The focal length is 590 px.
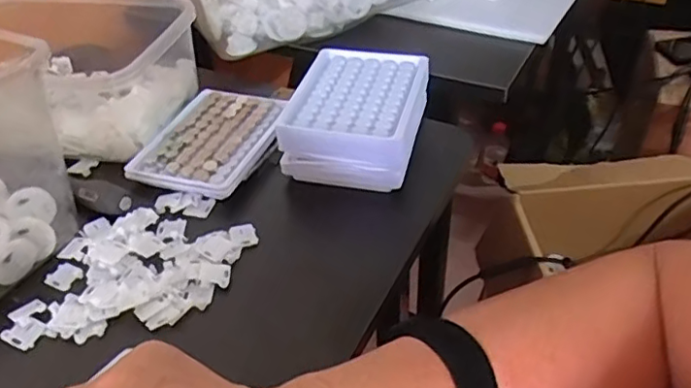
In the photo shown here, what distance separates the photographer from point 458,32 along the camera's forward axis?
0.664 m

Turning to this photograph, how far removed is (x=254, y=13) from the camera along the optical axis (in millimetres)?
627

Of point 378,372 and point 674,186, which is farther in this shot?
point 674,186

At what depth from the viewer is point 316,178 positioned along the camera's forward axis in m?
0.469

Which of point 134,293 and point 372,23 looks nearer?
point 134,293

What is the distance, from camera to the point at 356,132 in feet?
1.432

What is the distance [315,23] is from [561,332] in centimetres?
43.3

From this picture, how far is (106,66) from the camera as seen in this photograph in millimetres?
656

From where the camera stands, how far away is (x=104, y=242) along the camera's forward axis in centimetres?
41.8

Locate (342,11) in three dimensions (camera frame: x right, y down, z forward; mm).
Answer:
(-4, -196, 629)

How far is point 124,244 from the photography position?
0.418 m

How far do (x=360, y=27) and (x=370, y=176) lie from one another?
0.289 meters

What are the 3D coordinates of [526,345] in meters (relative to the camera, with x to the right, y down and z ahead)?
(0.089, 0.075, 0.291)

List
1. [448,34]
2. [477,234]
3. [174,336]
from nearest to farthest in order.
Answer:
[174,336] < [448,34] < [477,234]

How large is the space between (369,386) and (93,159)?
355mm

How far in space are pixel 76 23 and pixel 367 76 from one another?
38.7 cm

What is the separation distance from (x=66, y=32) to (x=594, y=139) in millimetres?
1273

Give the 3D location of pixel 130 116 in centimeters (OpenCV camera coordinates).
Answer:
(-17.9, -6.4, 49.1)

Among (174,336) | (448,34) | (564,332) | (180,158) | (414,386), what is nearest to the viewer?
(414,386)

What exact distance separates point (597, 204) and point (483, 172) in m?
0.880

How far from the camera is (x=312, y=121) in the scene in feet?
1.478

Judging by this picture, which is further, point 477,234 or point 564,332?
point 477,234

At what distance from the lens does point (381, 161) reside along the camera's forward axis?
0.439 meters
